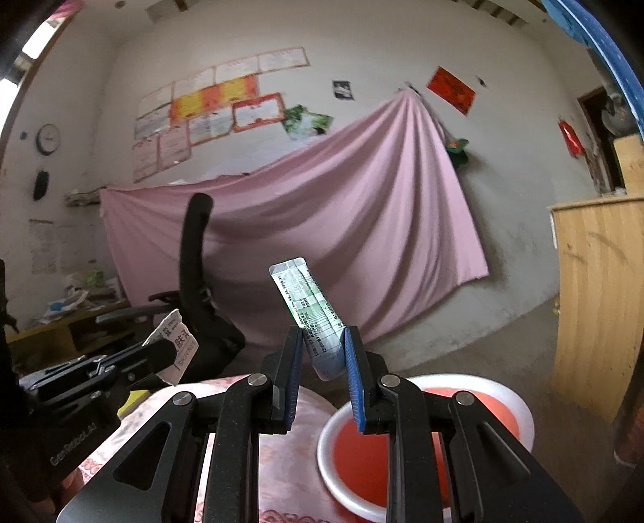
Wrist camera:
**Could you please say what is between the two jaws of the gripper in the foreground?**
A small packet with green-and-white printing is between the gripper's jaws.

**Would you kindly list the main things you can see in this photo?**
There are black gripper jaws, a green-and-white packet, a pink cloth, a black chair, a round white-rimmed container, a wooden cabinet, a wall clock and papers on the wall.

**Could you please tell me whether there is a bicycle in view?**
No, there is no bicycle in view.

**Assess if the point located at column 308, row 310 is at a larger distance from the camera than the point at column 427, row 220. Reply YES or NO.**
NO

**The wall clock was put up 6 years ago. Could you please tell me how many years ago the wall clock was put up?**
6 years ago.

